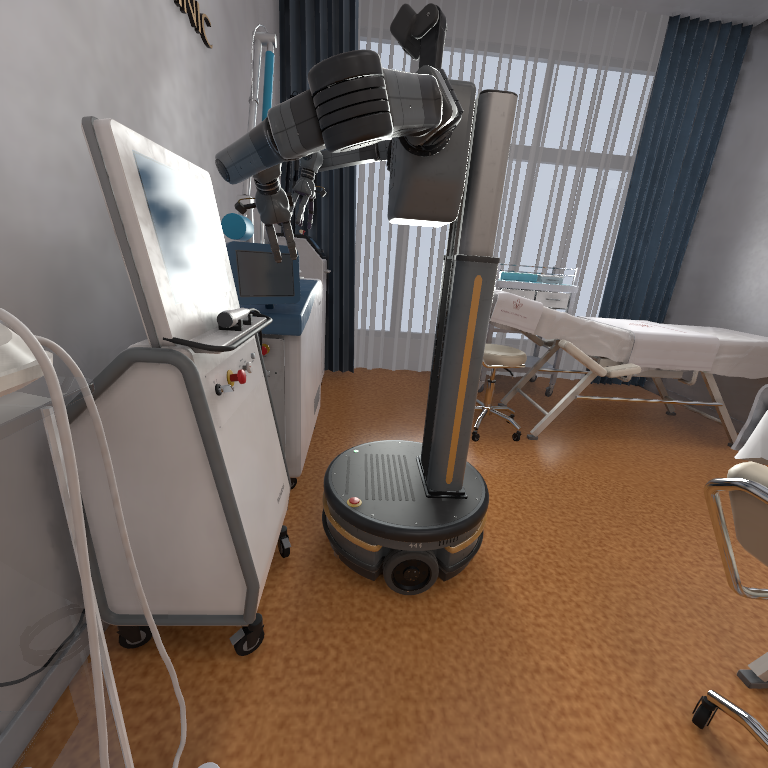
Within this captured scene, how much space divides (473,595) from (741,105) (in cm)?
398.6

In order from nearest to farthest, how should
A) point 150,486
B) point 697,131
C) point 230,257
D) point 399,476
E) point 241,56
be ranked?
point 150,486, point 230,257, point 399,476, point 241,56, point 697,131

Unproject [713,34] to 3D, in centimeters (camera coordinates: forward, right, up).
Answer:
(272.4, 240.2, 254.8)

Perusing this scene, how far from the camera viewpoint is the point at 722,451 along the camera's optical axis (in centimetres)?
237.5

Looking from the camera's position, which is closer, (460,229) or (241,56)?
(460,229)

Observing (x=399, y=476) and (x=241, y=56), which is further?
(x=241, y=56)

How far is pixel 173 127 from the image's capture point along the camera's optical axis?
4.093 ft

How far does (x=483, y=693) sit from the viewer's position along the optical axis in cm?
92.9

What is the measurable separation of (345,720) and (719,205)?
159.45 inches

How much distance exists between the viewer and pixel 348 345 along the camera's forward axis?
329.6cm

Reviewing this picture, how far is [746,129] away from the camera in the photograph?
2751mm

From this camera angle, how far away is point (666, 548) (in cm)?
147.9

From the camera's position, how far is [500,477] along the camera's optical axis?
1.89 m

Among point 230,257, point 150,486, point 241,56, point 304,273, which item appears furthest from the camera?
point 304,273

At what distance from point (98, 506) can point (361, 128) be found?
2.888 feet

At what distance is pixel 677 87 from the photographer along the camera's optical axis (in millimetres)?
2822

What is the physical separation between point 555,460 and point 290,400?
152.4cm

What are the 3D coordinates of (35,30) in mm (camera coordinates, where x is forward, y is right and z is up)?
(720, -671, 681)

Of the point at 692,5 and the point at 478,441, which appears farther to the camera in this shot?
the point at 692,5

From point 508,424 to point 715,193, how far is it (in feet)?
8.42

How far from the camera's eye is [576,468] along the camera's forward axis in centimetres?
203.2

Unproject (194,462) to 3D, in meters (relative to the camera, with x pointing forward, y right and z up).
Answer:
(0.769, -0.390, -0.161)

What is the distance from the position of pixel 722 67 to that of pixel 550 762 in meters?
4.36
